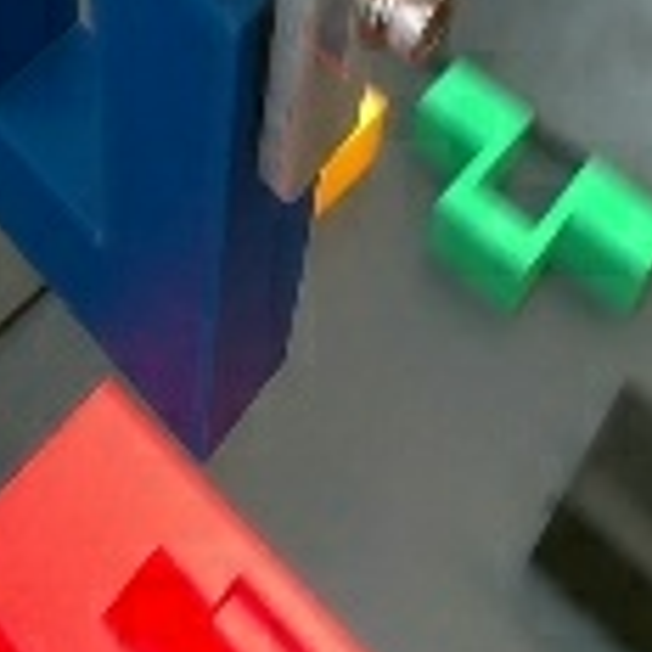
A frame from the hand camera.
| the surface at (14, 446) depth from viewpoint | 44.8 cm |
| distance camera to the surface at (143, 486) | 39.1 cm |
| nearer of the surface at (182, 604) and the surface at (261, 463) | the surface at (182, 604) |
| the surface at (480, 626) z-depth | 45.4 cm |
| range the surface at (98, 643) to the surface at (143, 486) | 5.8 cm |
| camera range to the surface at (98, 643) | 35.3 cm |
